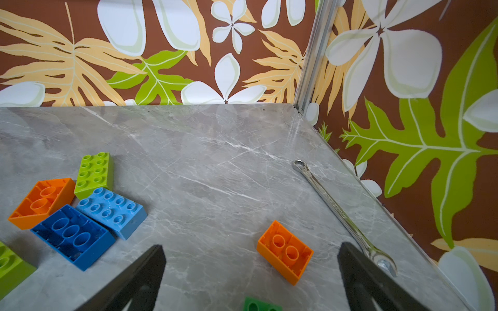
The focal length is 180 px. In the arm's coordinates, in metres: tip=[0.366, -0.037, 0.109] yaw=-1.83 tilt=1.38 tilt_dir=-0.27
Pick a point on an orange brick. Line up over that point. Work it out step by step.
Orange brick: pixel (281, 247)
Going straight down, the gripper lands at: (239, 310)
Offset right in the picture ≈ 0.039 m
Offset up in the picture ≈ 0.043 m
Picture right, in the arm's axes = (cos(yaw), sin(yaw)) = (cos(-1.83), sin(-1.83)) = (-0.256, -0.967)
Picture up, in the arm's axes = (-sin(yaw), cos(yaw)) = (0.967, -0.256)
Move = offset right × picture right + offset up × picture up = 0.039 × (-0.256, -0.967) + 0.043 × (0.967, -0.256) = (0.032, -0.049) m
Goal = tip + move = (0.366, -0.037) + (0.032, -0.049) = (0.398, -0.086) m
Length of the move = √(0.032² + (-0.049)²) = 0.059 m
Lined up before moving (within 0.02 m)? 0.059 ≥ 0.02, so no
